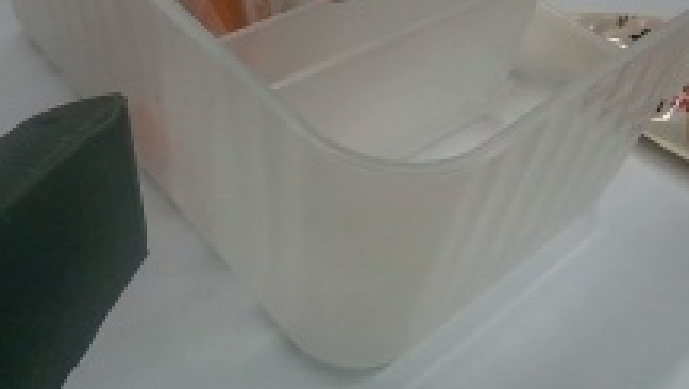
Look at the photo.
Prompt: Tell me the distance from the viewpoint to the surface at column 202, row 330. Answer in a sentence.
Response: The surface at column 202, row 330 appears at a camera distance of 20.2 centimetres.

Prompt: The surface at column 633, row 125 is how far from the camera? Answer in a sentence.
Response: The surface at column 633, row 125 has a depth from the camera of 19.6 centimetres.

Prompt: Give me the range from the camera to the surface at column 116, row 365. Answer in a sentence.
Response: The scene depth at the surface at column 116, row 365 is 19.3 centimetres.

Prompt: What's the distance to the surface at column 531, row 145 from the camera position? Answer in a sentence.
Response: The surface at column 531, row 145 is at a depth of 14.1 centimetres.

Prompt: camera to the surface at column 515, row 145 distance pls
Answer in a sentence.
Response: The z-distance from the camera to the surface at column 515, row 145 is 13.2 centimetres.

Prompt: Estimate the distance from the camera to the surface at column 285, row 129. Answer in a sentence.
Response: The surface at column 285, row 129 appears at a camera distance of 12.8 centimetres.

